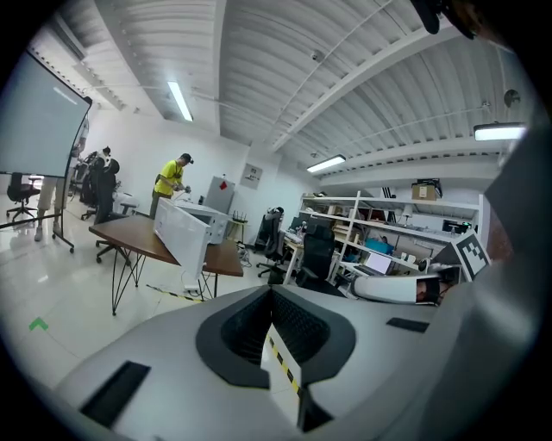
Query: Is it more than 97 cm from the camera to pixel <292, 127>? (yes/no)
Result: yes
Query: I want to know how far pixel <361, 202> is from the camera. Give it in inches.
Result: Around 94.1 in.
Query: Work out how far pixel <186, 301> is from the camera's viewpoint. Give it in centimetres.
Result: It's about 106.2 cm away.
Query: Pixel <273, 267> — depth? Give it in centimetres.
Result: Close to 212.8 cm.
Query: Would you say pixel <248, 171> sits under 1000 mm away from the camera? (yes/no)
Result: no
